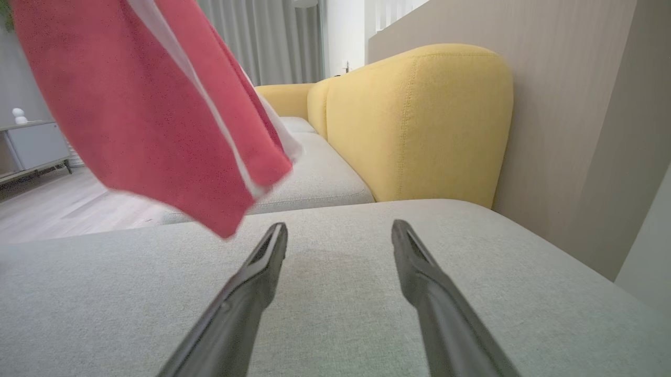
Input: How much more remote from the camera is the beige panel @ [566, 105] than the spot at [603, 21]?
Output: 91 mm
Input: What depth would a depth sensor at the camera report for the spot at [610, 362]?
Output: 206 mm
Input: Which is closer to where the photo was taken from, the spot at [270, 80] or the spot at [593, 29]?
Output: the spot at [593, 29]
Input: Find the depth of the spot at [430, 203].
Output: 527 mm
